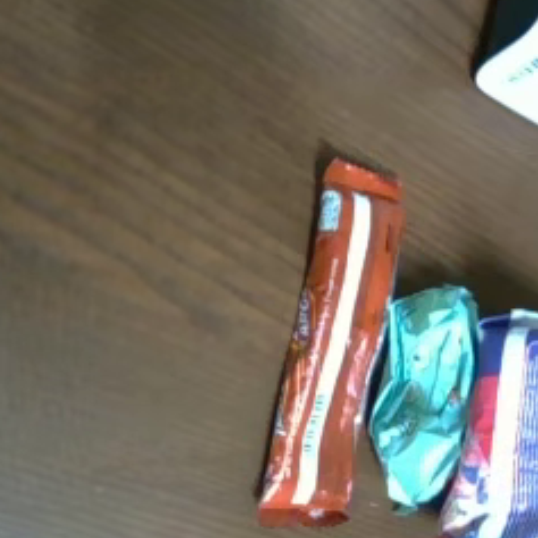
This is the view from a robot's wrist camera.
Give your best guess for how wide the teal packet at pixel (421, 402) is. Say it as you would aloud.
four centimetres

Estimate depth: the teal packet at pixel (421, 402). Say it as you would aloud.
thirty-six centimetres

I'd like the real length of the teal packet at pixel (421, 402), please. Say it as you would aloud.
eleven centimetres

